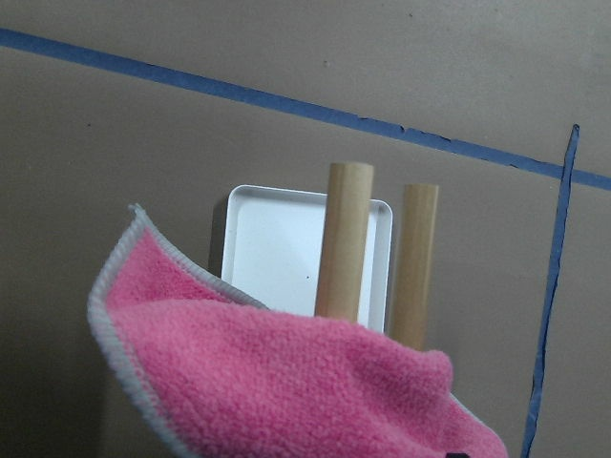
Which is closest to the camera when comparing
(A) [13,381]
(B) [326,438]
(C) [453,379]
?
(B) [326,438]

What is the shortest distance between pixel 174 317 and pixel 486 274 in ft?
0.81

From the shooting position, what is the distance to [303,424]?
0.13 m

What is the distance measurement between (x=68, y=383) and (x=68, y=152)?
0.13 metres

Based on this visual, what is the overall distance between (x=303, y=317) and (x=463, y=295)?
0.20 meters

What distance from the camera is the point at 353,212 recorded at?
0.479 ft

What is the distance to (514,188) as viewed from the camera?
32.2cm

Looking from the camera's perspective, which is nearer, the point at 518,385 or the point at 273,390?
the point at 273,390

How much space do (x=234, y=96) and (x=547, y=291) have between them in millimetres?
262

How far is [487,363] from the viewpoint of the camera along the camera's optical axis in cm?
31.6

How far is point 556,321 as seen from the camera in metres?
0.33

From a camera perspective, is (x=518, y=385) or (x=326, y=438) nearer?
(x=326, y=438)

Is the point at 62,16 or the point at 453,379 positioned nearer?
the point at 62,16

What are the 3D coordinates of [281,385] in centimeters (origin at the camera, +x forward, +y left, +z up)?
(13.0, 0.7, -4.5)

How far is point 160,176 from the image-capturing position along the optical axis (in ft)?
0.88

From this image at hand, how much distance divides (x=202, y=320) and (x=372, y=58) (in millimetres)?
228

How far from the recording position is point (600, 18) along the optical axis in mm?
340

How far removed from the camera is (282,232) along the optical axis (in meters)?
0.28

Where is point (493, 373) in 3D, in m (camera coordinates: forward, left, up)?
(0.317, -0.134, -0.101)

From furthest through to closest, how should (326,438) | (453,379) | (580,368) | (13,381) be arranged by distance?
(580,368)
(453,379)
(13,381)
(326,438)

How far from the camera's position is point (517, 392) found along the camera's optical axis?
321mm

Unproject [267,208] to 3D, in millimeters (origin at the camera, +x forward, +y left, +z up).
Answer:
(280, 24, 15)

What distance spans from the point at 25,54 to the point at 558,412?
0.43m
